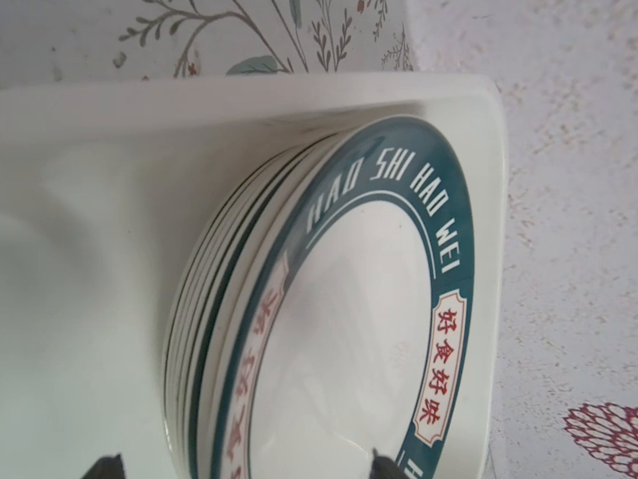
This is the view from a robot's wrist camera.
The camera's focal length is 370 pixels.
The spot at (530, 291) is how far from the camera (centimeters)?
Answer: About 43.6 centimetres
How far does the camera sit from the spot at (335, 148) (centimeters)?
Answer: About 10.5 centimetres
Checking: how far is the spot at (603, 116) from my camera right now (centimeters)?
Answer: About 30.1 centimetres
Find the distance between the spot at (594, 38) and the camera. In centimeters, please.
Answer: About 27.5 centimetres
Check if the spot at (477, 401) is closer to camera than the spot at (240, 401).
Answer: No
Estimate the distance from the camera to the spot at (292, 177). In centimeters, please.
Answer: About 10.3 centimetres
How far off is the spot at (530, 291) from the spot at (603, 116) (centimeters)?
Answer: About 18.8 centimetres
In three-dimensional space, how far apart are the spot at (477, 401) and the spot at (292, 177) (centimeters)?
Answer: About 22.0 centimetres
